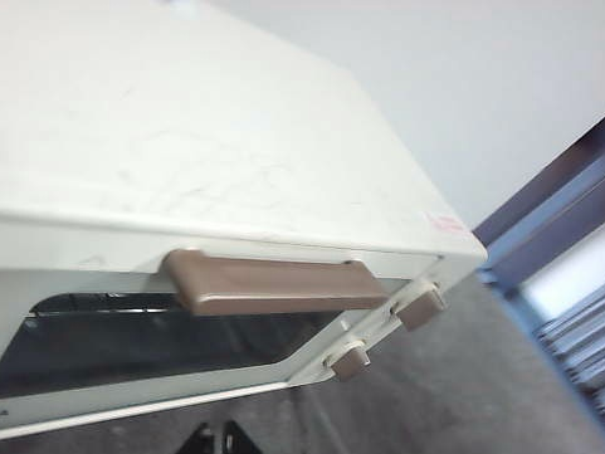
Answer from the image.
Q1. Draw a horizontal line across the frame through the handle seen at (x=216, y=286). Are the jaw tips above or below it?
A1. Below.

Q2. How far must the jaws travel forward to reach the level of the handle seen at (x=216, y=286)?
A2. 10.1 cm.

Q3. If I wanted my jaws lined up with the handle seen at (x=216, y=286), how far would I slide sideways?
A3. 0.1 cm to the left.

